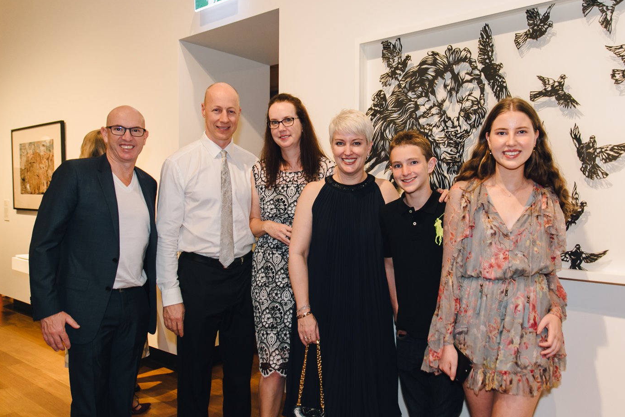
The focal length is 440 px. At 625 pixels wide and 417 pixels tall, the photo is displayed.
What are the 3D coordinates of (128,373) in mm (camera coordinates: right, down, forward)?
(-905, 815, 2173)

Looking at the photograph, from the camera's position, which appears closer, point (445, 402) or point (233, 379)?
point (445, 402)

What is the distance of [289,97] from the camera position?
88.3 inches

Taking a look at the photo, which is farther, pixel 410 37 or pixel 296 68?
pixel 296 68

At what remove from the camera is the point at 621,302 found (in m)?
1.84

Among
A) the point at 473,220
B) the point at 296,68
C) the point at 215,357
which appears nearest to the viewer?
the point at 473,220

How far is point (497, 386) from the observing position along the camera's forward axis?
1575 mm

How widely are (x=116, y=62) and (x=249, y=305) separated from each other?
297 centimetres

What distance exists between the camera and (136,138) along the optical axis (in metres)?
2.18

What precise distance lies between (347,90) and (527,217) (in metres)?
1.35

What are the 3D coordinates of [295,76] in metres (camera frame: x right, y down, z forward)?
(-0.11, -0.86, 2.87)

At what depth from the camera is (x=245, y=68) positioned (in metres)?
4.25

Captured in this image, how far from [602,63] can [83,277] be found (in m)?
2.42

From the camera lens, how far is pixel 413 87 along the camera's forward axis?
227 centimetres

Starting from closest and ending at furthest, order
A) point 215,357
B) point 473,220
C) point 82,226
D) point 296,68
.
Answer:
point 473,220
point 82,226
point 296,68
point 215,357

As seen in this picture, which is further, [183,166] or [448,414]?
[183,166]

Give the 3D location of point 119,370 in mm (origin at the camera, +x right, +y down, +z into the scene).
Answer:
(-941, 790, 2153)

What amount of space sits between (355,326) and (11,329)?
471cm

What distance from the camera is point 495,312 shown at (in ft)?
5.22

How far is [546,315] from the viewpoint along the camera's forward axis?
5.16ft

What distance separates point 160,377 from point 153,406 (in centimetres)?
53

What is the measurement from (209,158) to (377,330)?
1.25 m

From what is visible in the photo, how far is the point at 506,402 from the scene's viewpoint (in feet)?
5.26
